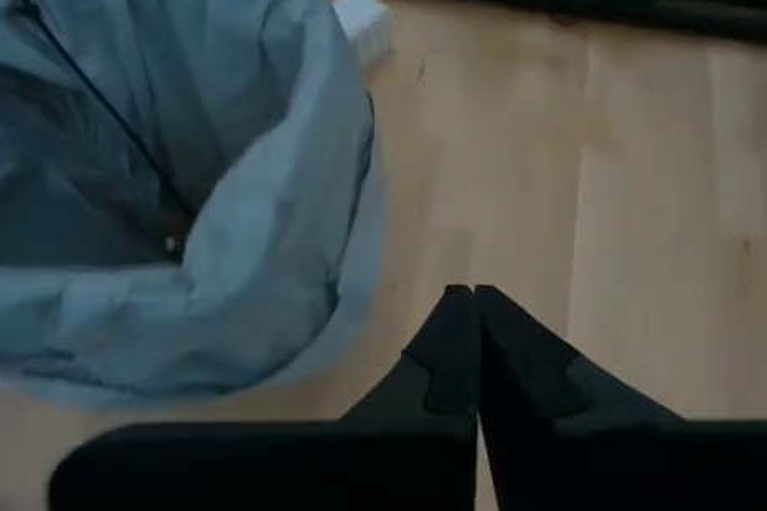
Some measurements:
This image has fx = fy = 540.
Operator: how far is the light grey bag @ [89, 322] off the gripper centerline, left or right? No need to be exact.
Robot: Around 14 cm to the left.
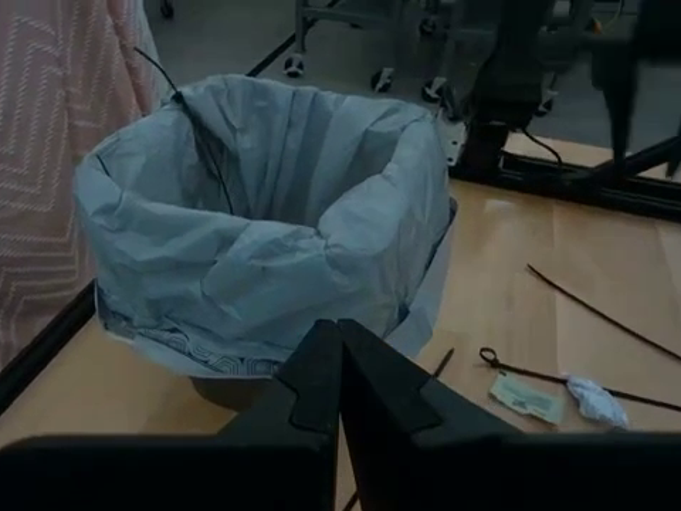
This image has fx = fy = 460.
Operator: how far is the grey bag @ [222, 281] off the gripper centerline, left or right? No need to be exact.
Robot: Around 5 cm to the left.
